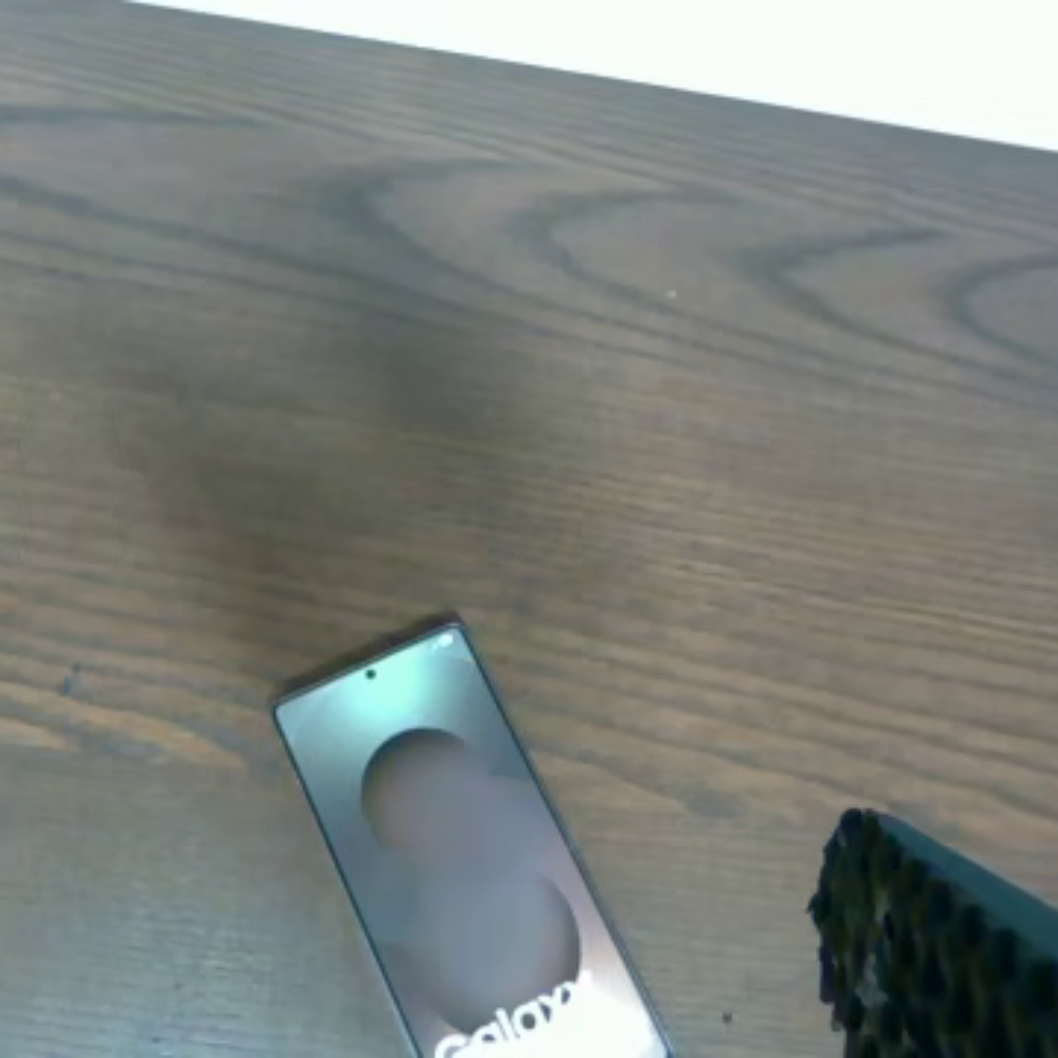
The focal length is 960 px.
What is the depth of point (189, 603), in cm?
35.8
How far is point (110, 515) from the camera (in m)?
0.367
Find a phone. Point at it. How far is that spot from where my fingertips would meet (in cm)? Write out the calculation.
Where the fingertips would meet: pixel (392, 867), depth ≈ 9.5 cm
Phone: pixel (506, 974), depth ≈ 31.6 cm
Ahead = object depth − fingertip depth = 31.6 − 9.5 = 22.1 cm
Right of the fingertips ≈ 3.6 cm
Down from the fingertips ≈ 11.4 cm
Total distance = √(ahead² + right² + down²) = √(22.1² + 3.6² + 11.4²) = 25.1 cm
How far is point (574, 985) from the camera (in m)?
0.316
